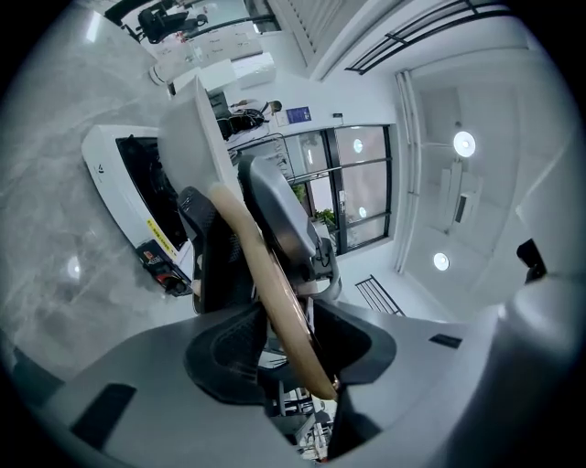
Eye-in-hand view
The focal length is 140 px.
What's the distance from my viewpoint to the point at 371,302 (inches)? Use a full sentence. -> The point at 371,302 lies at roughly 146.3 inches from the camera.
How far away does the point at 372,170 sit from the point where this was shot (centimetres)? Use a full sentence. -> The z-distance from the camera to the point at 372,170 is 307.6 centimetres.
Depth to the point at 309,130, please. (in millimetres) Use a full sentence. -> Measured from the camera, the point at 309,130 is 2282 millimetres away.
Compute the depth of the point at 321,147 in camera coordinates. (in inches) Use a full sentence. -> The camera is separated from the point at 321,147 by 104.7 inches.
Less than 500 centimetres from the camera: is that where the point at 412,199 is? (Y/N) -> Y
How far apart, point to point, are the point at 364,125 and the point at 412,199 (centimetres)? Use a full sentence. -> The distance separating the point at 364,125 and the point at 412,199 is roughly 227.0 centimetres.
